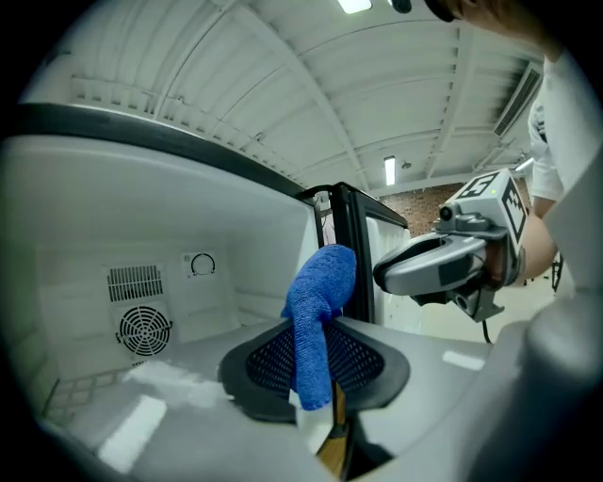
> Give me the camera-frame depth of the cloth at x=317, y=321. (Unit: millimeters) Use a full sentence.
Along the camera's viewing axis, the cloth at x=317, y=321 is 88 millimeters out.
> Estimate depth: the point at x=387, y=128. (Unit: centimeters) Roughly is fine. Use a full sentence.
In this image, the depth of the point at x=387, y=128 is roughly 166 centimeters.
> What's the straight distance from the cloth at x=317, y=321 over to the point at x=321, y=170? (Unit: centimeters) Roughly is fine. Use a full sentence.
The segment joining the cloth at x=317, y=321 and the point at x=321, y=170 has a length of 335 centimeters.
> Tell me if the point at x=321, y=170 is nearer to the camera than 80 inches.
no
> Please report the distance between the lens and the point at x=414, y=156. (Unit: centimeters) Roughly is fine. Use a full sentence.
The point at x=414, y=156 has a depth from the camera of 226 centimeters.
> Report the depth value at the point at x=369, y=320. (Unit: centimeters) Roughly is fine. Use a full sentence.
The estimated depth of the point at x=369, y=320 from the camera is 15 centimeters.
